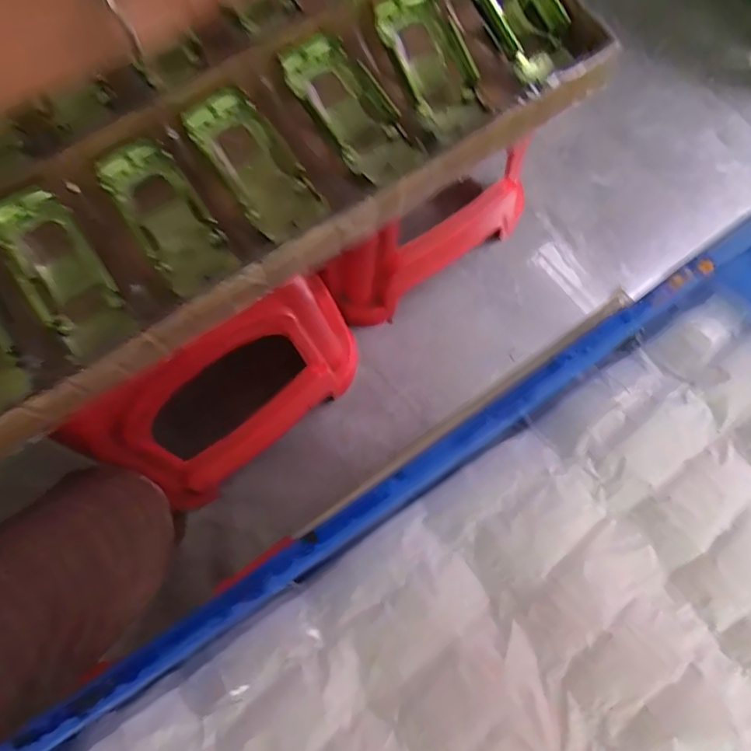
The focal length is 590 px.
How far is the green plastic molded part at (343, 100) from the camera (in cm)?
46.2
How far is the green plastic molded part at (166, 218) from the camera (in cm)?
43.8
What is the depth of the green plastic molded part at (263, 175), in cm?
45.3
